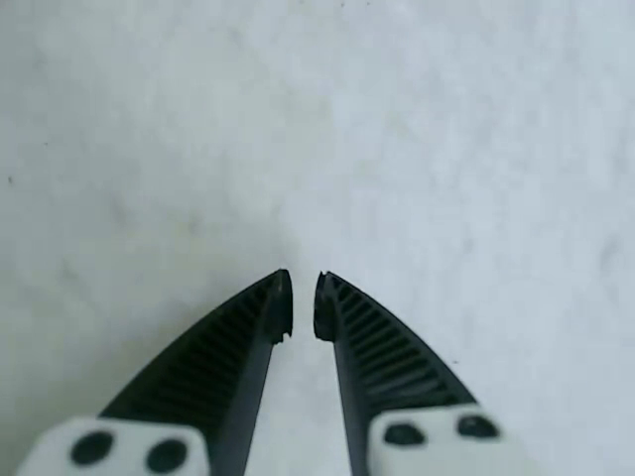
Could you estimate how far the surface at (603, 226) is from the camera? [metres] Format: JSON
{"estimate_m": 0.190}
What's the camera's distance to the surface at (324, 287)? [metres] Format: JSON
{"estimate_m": 0.126}
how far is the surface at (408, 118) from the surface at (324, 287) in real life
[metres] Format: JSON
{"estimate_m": 0.080}
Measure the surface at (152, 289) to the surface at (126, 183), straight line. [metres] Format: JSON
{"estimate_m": 0.035}
